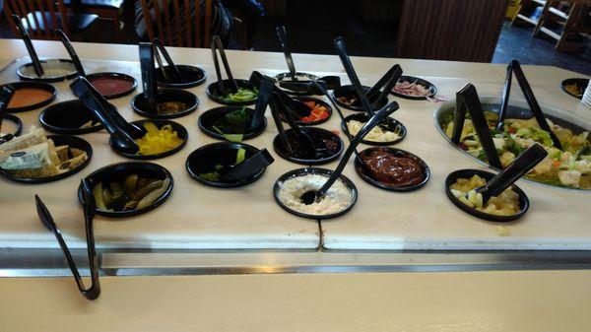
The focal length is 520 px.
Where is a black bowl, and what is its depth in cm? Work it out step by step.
Pixel: (121, 175)
Edge pixels: (78, 187), (173, 179)
Span in pixels = sqrt((173 - 78)**2 + (187 - 179)**2) = 95 px
Physical span ~ 17.1 cm
Depth = focal length * physical span / span in pixels = 520 * 17.1 / 95 = 93.6 cm
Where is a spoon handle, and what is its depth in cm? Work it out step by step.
Pixel: (355, 144)
Edge pixels: (316, 198), (392, 101)
Span in pixels = sqrt((392 - 316)**2 + (198 - 101)**2) = 123 px
Physical span ~ 19.6 cm
Depth = focal length * physical span / span in pixels = 520 * 19.6 / 123 = 82.9 cm
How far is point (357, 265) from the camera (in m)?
0.806
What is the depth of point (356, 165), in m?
0.991
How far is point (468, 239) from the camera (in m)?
0.838
